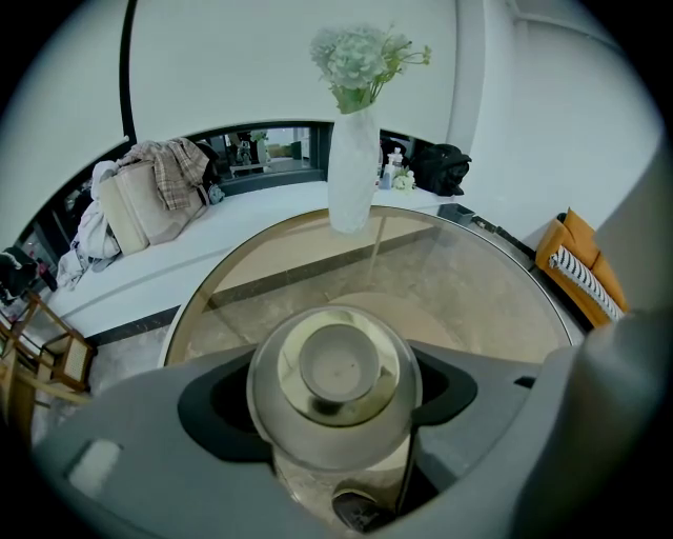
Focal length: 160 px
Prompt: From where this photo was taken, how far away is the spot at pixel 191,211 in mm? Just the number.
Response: 424

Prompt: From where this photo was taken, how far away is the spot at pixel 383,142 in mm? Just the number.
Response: 880

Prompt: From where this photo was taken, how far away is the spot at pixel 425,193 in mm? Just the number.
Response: 824

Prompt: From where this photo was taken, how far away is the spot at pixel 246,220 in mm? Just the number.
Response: 483

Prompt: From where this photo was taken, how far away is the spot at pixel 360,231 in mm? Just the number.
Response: 251

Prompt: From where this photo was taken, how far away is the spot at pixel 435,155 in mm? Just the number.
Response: 745

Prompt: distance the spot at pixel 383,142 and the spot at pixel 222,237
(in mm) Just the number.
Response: 1091

